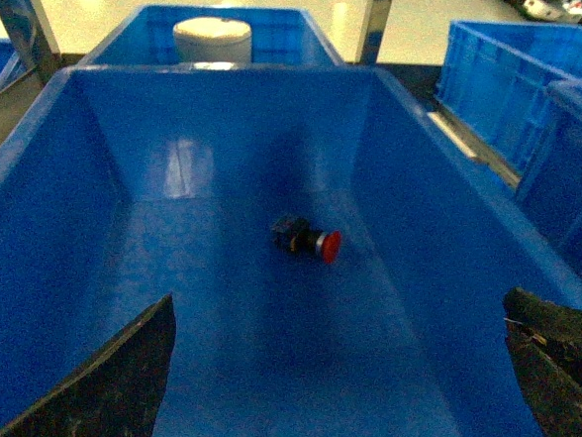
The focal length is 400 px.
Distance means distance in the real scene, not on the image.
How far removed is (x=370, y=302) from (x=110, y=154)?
0.352 meters

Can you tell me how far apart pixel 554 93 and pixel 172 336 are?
551 millimetres

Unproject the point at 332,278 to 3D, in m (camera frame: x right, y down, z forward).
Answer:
(0.046, 0.067, 0.440)

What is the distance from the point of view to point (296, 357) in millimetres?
367

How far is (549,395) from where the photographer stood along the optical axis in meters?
0.080

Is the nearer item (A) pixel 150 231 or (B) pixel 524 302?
(B) pixel 524 302

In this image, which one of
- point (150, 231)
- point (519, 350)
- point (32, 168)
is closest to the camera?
point (519, 350)

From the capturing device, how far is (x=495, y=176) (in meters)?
0.714

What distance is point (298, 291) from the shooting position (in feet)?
1.396

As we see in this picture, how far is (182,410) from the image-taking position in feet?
1.063

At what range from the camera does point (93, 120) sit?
45.2 centimetres

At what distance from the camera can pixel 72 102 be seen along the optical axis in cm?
40.7

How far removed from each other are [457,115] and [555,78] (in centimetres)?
29.1

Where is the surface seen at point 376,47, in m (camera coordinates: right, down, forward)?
(0.181, -0.364, 0.843)

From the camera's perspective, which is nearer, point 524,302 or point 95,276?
point 524,302

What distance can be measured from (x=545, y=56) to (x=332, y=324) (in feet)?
2.977

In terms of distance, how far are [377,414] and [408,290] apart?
125 millimetres

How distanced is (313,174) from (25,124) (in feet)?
1.076

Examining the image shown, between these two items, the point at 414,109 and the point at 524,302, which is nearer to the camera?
the point at 524,302

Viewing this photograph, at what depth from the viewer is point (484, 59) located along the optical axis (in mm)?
745

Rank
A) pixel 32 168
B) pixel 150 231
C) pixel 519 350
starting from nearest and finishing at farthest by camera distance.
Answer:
pixel 519 350 < pixel 32 168 < pixel 150 231

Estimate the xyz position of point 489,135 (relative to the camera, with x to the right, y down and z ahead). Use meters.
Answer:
(0.378, -0.159, 0.749)

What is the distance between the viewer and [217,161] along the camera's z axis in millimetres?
512
